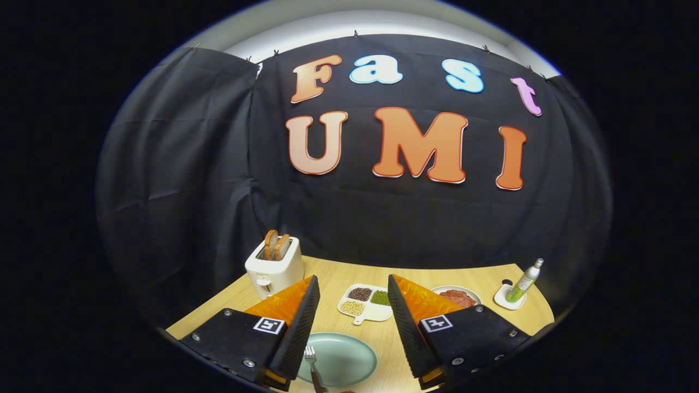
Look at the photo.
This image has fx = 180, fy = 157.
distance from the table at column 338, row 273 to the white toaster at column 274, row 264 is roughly 31.9 cm
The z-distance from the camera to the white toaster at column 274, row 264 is 41.6 cm.
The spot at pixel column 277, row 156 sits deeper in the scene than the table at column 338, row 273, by 19.7 cm.
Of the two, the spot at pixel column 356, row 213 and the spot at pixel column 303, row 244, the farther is the spot at pixel column 303, row 244.
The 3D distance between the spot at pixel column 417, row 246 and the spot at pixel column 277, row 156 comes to 83.6 cm.
